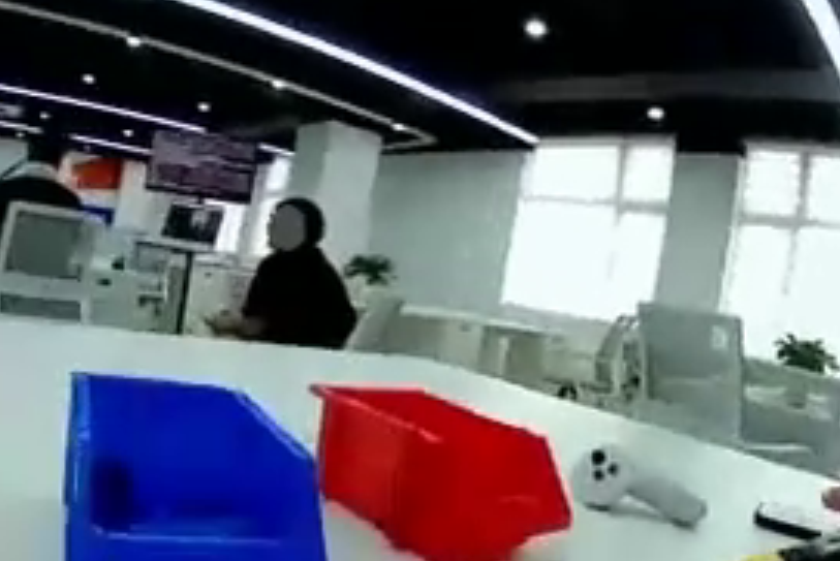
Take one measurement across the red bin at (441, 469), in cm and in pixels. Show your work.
Actual size: about 18.3 cm
Edge pixels: (319, 437), (563, 529)
Size in the image = sqrt((563 - 319)^2 + (529 - 437)^2) = 261 px
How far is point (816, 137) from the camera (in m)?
3.730
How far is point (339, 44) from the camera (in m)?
4.130
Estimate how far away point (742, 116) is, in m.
3.989
